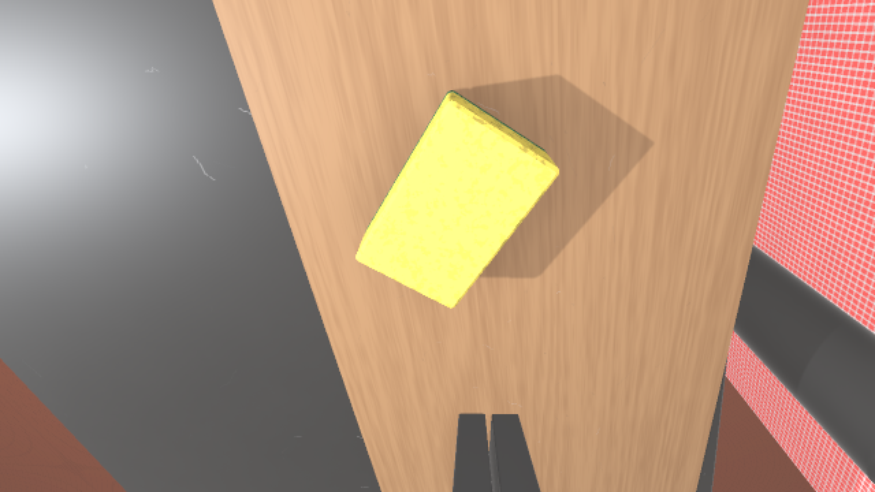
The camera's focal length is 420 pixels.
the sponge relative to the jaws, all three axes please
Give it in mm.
Left by 5 millimeters, up by 11 millimeters and forward by 127 millimeters
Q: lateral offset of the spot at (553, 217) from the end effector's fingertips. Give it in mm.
Right by 55 millimeters
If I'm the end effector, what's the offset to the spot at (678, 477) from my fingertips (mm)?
Right by 197 millimeters, down by 263 millimeters and forward by 153 millimeters
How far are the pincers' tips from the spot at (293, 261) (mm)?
202 millimeters
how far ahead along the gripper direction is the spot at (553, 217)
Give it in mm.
161 millimeters
